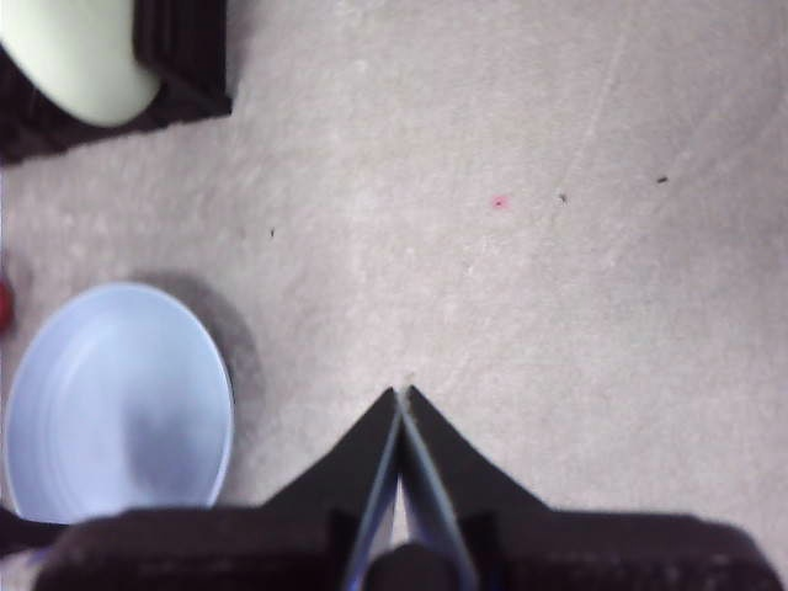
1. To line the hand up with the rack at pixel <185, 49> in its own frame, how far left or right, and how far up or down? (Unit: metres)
You'd move 0.149 metres left and 0.090 metres up.
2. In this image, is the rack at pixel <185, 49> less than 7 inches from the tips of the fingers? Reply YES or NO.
NO
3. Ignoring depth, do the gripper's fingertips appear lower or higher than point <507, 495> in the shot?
In the shot, the gripper's fingertips appear higher than point <507, 495>.
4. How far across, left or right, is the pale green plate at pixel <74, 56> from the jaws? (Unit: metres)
0.180 metres left, more or less.
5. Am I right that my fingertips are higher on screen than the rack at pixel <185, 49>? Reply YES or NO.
NO.
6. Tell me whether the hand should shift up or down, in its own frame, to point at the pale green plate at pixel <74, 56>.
You'd move up.
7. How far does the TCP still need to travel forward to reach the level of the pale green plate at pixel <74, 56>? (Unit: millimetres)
Around 218 millimetres forward.
